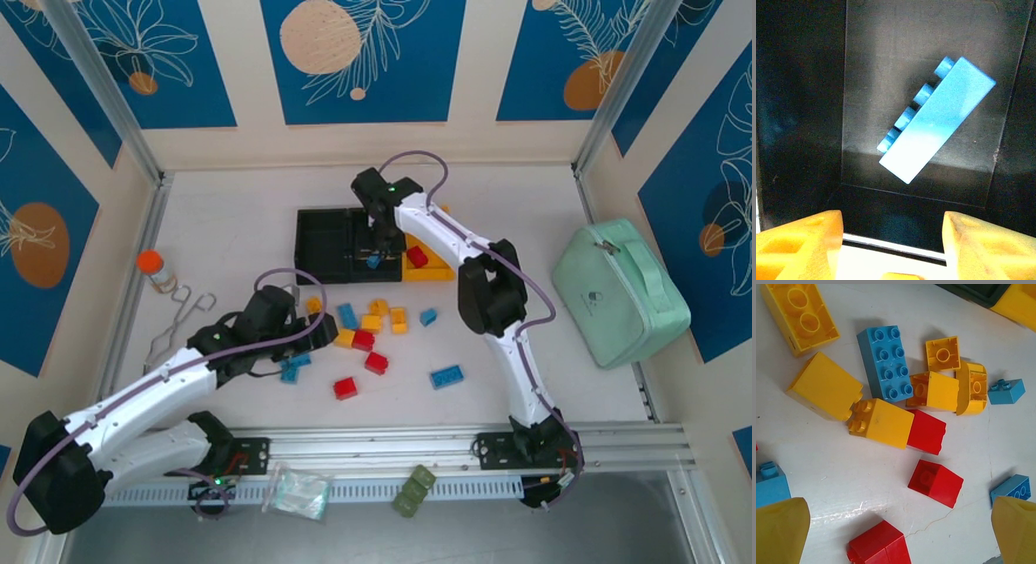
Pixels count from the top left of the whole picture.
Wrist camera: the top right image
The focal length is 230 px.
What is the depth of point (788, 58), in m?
0.086
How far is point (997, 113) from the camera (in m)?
0.129
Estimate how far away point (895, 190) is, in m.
0.156
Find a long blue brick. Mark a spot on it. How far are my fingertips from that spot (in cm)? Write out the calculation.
Where the fingertips would meet: at (892, 221), depth ≈ 9.4 cm
Long blue brick: at (937, 119), depth ≈ 10.6 cm
Forward = object depth - fingertip depth = 10.6 - 9.4 = 1.2 cm
Right of the fingertips ≈ 2.1 cm
Down from the fingertips ≈ -4.3 cm
Distance = sqrt(forward^2 + right^2 + down^2) = sqrt(1.2^2 + 2.1^2 + (-4.3)^2) = 4.9 cm
